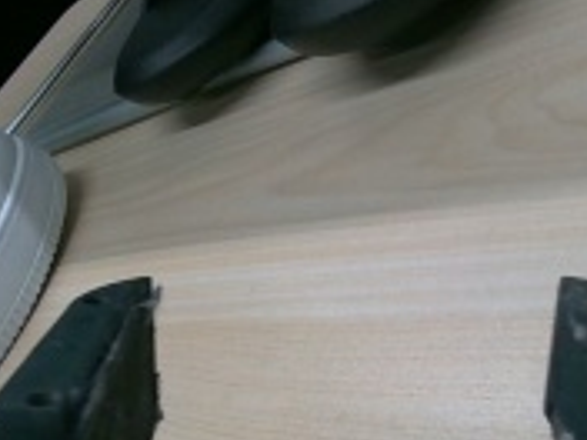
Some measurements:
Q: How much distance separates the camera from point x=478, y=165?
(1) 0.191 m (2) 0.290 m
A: 1
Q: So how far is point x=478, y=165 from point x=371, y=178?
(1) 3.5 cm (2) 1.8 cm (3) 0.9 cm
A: 1
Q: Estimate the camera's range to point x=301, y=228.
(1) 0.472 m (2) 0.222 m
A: 2
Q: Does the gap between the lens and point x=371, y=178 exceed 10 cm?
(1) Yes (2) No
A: 1
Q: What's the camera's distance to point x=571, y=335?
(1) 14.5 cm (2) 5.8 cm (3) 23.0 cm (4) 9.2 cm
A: 4
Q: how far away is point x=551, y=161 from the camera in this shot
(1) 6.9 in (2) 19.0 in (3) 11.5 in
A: 1
